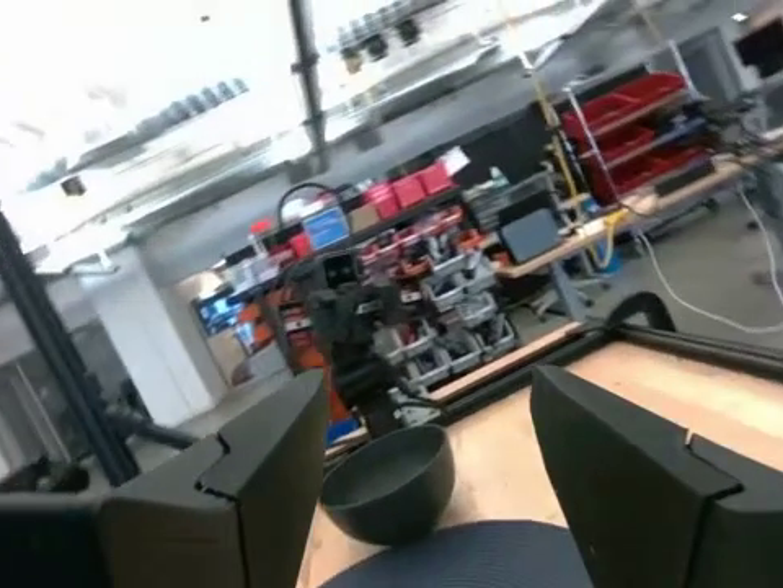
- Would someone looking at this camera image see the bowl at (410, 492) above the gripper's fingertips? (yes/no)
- no
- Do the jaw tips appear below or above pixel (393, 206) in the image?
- below
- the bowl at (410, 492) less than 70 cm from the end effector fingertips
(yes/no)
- yes
